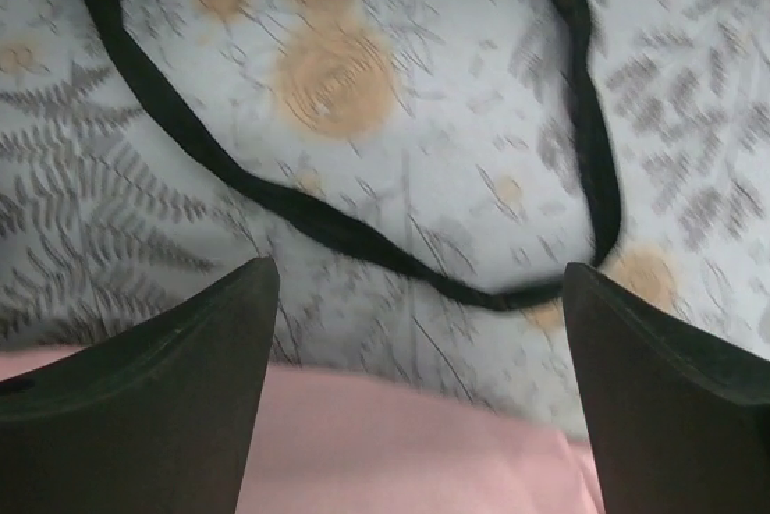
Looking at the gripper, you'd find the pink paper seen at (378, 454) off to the left in this shot.
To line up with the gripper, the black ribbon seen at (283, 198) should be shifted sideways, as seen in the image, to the right.
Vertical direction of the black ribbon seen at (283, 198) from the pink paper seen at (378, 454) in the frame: up
